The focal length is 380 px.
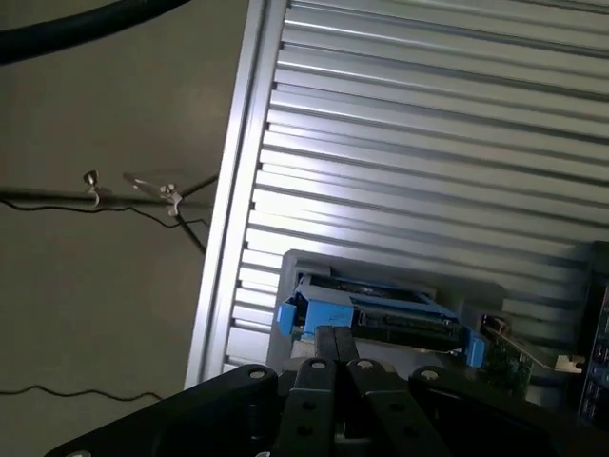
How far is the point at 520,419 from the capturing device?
84 mm

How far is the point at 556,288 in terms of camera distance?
0.362m

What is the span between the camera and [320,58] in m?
0.368

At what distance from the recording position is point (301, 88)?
371 mm

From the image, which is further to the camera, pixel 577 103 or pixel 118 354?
pixel 118 354

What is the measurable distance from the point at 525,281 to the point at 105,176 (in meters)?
1.311

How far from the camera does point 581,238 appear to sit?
0.359 metres

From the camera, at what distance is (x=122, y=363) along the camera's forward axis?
1275mm

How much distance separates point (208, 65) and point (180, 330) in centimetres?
89.1

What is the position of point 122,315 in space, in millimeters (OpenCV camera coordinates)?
(-622, 284, 1272)

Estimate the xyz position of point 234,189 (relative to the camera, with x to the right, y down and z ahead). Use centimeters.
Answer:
(-7.1, -4.3, 38.1)

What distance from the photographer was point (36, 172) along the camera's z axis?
1.310 metres

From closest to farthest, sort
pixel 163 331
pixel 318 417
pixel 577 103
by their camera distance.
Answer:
pixel 318 417 → pixel 577 103 → pixel 163 331

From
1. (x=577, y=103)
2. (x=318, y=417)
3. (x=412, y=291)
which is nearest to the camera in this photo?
(x=318, y=417)

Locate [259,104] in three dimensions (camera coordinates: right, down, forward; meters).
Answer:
(-0.045, -0.128, 0.372)

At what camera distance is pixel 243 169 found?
37.6cm

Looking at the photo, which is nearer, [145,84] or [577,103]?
[577,103]

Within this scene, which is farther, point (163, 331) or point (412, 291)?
point (163, 331)

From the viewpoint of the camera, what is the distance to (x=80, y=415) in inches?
51.06

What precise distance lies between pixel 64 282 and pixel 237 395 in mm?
1455

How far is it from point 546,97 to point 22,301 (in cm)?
159.8

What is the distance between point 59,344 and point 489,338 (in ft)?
4.722

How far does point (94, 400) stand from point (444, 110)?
1.450 m
